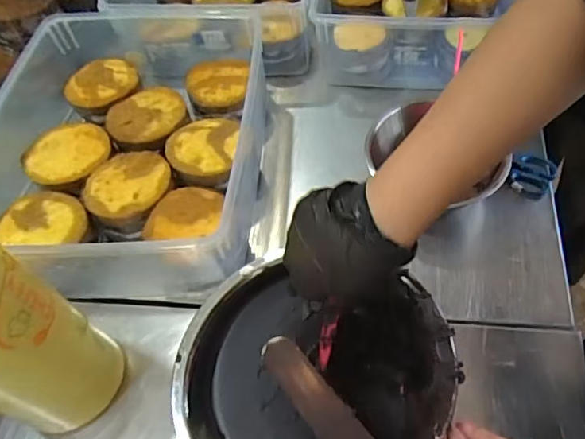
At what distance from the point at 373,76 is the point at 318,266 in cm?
46.0

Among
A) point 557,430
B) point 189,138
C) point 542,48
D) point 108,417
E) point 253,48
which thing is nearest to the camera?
point 542,48

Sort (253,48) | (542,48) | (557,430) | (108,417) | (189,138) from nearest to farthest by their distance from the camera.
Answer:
(542,48) < (557,430) < (108,417) < (189,138) < (253,48)

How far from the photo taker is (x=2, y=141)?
0.696 metres

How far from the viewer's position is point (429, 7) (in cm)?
70.3

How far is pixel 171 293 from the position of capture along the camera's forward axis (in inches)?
23.65

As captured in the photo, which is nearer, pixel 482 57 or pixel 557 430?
pixel 482 57

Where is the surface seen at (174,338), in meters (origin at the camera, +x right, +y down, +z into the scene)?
(-0.119, 0.124, 0.577)

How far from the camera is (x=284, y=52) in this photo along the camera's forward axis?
76.5 centimetres

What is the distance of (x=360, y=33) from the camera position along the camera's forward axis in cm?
72.1

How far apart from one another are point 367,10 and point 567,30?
0.490 m

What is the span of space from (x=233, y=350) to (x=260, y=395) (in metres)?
0.048

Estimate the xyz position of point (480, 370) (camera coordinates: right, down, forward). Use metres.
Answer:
(0.192, 0.152, 0.504)

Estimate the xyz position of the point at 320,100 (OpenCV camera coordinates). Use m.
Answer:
(0.045, -0.174, 0.749)

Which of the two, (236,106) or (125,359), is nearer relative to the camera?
(125,359)

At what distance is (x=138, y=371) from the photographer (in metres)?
0.567

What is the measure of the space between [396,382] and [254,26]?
0.477 m

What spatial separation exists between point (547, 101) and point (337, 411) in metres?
0.274

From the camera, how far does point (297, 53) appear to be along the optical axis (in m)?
0.765

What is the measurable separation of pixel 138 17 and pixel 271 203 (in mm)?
302

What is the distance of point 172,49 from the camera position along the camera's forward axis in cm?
73.6

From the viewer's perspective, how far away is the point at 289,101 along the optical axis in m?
0.752
